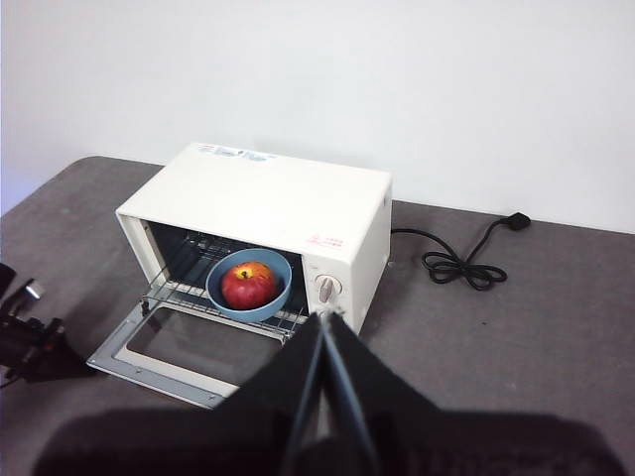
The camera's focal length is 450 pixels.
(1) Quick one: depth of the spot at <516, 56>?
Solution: The spot at <516, 56> sits about 701 mm away.
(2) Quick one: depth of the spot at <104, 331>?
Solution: The spot at <104, 331> sits about 735 mm away.
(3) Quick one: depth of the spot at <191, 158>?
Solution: The spot at <191, 158> sits about 742 mm away.
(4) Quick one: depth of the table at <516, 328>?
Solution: The table at <516, 328> sits about 703 mm away.
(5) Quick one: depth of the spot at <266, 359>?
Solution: The spot at <266, 359> sits about 683 mm away.
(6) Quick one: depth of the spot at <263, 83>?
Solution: The spot at <263, 83> sits about 870 mm away.
